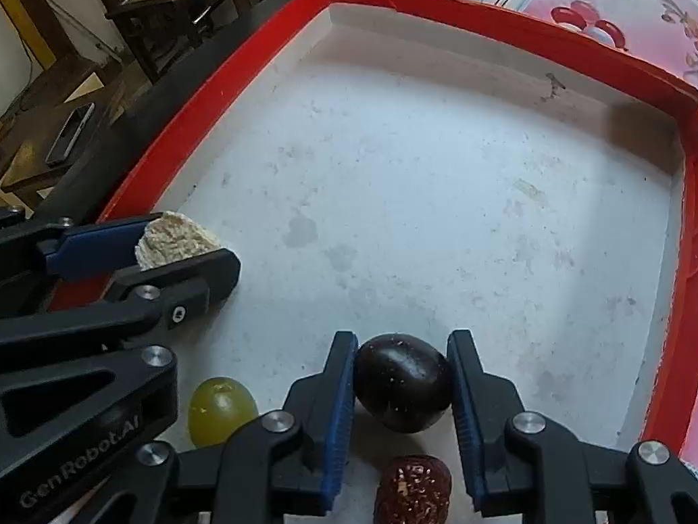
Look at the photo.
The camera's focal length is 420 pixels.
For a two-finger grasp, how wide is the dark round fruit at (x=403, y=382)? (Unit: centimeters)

2.9 cm

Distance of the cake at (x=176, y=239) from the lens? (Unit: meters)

0.132 m

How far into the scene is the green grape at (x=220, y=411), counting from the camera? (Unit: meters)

0.105 m

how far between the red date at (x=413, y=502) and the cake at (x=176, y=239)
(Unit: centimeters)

11.4 cm

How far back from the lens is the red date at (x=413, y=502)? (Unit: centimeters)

9.3 cm

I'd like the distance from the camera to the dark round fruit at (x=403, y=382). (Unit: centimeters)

10.2 cm

